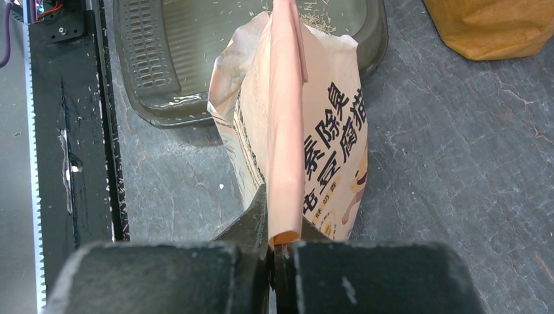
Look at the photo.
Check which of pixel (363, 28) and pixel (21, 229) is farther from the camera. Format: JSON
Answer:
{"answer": "pixel (21, 229)"}
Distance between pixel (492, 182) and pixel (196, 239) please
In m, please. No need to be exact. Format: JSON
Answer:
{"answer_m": 0.41}
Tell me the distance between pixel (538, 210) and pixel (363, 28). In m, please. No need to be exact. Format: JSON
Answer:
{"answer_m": 0.33}
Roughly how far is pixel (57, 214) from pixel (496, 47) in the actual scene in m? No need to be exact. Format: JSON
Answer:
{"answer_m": 0.67}
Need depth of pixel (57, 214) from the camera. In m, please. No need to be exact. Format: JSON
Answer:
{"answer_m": 0.43}
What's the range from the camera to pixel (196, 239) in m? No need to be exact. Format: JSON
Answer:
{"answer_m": 0.40}
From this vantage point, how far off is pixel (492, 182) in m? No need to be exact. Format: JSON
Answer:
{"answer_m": 0.38}
